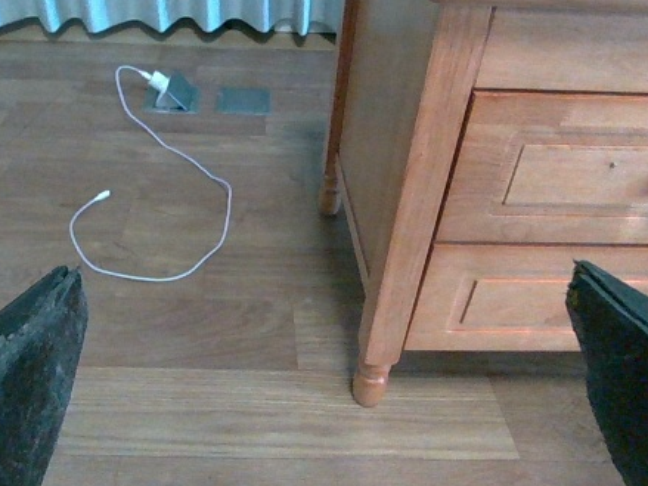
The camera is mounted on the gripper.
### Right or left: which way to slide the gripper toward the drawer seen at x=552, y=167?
Right

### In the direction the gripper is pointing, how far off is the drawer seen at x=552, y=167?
Around 13.1 inches

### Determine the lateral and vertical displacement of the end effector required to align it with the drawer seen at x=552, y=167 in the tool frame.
9.0 inches right; 6.4 inches down

